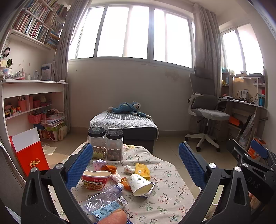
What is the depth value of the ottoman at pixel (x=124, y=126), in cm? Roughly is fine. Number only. 84
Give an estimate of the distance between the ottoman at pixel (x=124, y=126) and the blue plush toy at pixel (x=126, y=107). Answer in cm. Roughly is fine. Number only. 35
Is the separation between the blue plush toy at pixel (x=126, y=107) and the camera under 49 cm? nope
